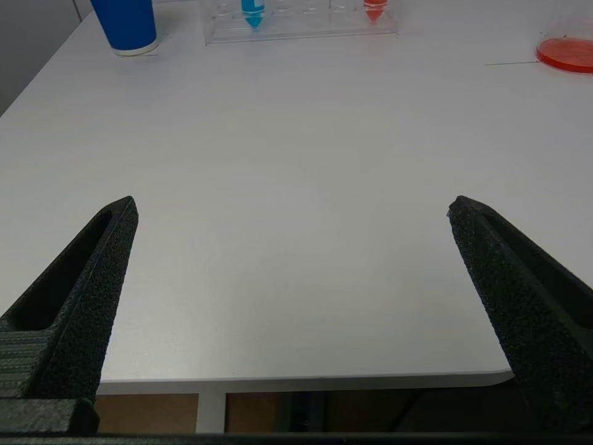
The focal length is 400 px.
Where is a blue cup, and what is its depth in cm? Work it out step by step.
Location: (125, 28)
Opposite edges: (102, 28), (154, 23)
Size in pixels = sqrt((154 - 102)^2 + (28 - 23)^2) = 52 px
Real size ≈ 6.2 cm
Distance = focal length * real size / size in pixels = 400 * 6.2 / 52 = 47.7 cm
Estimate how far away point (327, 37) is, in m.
0.497
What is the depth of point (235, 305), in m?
0.236
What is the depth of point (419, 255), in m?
0.252
